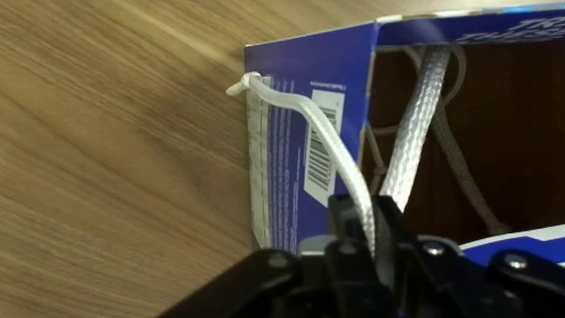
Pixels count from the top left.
The distance from the camera to the surface at x=169, y=111 is 37.7 cm.
From where the picture was taken, the surface at x=492, y=146 is about 43.9 cm away.
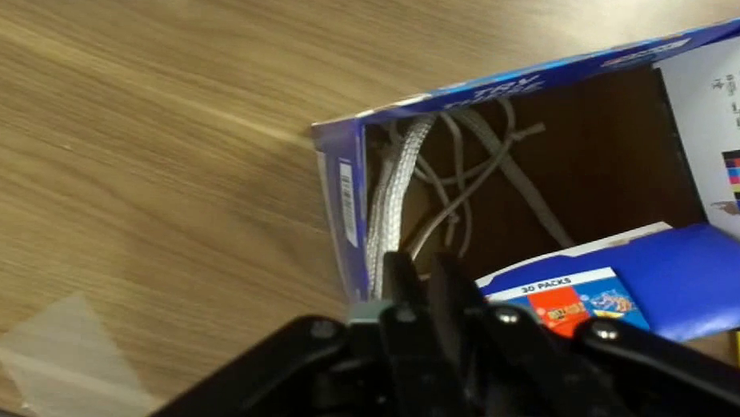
The distance from the camera to the surface at x=286, y=205 is 51.9 cm.
From where the picture was taken, the surface at x=104, y=414 is about 51.4 cm away.
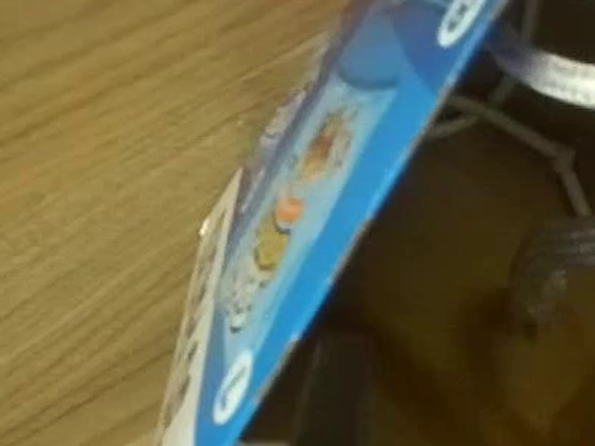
The distance from the camera to the surface at x=166, y=213 is 42.8 cm.
From where the picture was taken, the surface at x=12, y=121 is about 41.7 cm away.
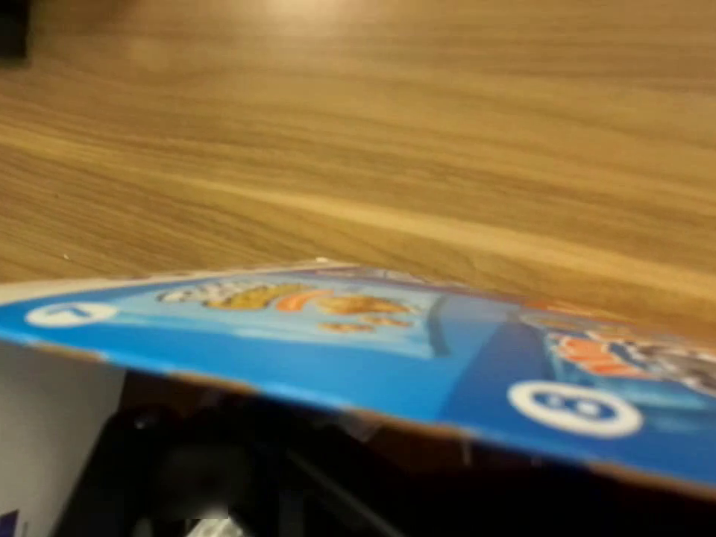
The distance from the camera to the surface at x=318, y=33 is 31.3 cm.
From where the picture was taken, the surface at x=245, y=96 is about 33.4 cm away.
